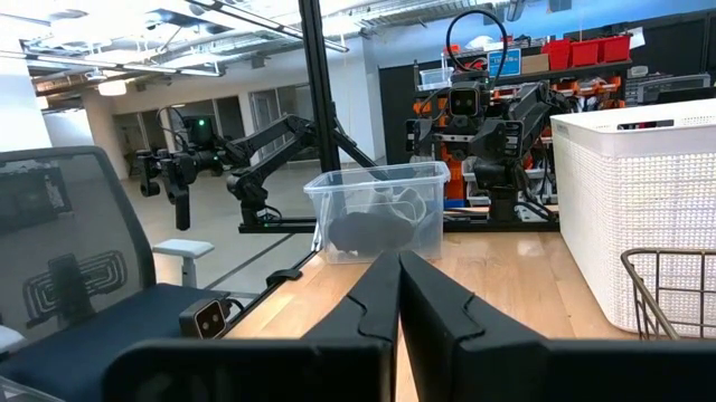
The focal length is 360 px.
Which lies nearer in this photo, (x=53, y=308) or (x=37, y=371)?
(x=37, y=371)

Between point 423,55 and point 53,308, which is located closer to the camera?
point 53,308

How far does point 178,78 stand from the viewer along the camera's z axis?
5.712m

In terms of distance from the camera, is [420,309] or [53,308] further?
[53,308]

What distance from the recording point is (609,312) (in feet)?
1.300

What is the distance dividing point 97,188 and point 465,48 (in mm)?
4238

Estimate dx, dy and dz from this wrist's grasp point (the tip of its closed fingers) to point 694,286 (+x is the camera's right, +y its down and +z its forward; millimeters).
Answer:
(310, 62, 235)

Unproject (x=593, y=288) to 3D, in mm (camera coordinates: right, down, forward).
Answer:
(296, 109, 455)

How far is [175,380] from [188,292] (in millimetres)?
1482

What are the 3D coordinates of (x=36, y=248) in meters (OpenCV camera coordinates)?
(-1.067, 0.150, 1.181)

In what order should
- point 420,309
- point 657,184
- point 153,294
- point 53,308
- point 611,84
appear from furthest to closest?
point 611,84 → point 153,294 → point 53,308 → point 657,184 → point 420,309

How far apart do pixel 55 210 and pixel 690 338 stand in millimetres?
1671

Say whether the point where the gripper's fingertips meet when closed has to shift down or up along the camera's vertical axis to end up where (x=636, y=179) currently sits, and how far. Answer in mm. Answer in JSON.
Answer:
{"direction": "up", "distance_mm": 41}

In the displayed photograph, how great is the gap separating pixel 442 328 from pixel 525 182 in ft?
2.377

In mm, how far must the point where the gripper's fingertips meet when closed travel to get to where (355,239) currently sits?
542

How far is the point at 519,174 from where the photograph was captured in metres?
0.706

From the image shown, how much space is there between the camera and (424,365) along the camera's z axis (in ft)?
0.246

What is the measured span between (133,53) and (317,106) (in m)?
6.009

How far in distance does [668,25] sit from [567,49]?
3.111 meters

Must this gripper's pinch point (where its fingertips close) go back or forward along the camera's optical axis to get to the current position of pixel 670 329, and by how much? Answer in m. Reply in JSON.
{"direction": "forward", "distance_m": 0.108}

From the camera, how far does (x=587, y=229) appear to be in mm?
450

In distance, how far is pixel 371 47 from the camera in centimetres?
543.9

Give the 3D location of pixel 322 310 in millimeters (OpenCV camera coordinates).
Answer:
(-52, 152, 510)

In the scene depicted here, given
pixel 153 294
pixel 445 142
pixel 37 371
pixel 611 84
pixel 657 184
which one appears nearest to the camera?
pixel 657 184

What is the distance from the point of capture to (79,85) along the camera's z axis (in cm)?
529.6

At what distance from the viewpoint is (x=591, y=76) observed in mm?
1989

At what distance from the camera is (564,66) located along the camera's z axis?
2013 millimetres
